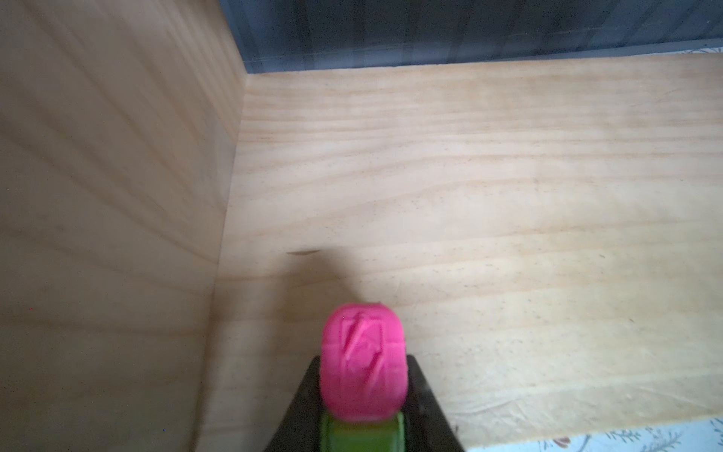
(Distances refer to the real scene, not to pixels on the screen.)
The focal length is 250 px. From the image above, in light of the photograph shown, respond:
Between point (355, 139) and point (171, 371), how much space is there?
128mm

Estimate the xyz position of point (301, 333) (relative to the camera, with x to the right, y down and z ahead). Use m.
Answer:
(-0.026, 0.043, 0.107)

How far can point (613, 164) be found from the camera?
0.478 feet

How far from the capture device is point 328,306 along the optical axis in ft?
0.367

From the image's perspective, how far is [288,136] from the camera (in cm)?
15.0

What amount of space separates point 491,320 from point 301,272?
8.7 cm

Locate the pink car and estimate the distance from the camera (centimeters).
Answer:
(362, 353), 7.2 centimeters

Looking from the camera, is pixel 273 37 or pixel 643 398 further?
pixel 273 37

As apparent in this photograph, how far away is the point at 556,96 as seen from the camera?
0.167 meters

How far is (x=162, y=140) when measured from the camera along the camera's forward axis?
3.45 inches

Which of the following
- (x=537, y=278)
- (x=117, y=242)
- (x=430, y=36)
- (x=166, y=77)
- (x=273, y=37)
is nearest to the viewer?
(x=117, y=242)

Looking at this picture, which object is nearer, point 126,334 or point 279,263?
point 126,334

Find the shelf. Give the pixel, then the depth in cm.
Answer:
(488, 176), 14.1 cm

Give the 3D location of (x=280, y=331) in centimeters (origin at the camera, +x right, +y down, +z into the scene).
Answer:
(-3.4, 4.2, 10.7)

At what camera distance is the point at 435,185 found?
13.8cm

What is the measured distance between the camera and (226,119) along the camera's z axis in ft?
0.450

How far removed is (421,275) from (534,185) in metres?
0.081

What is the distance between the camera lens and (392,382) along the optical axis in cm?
6.9

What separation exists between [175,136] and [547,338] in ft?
0.548
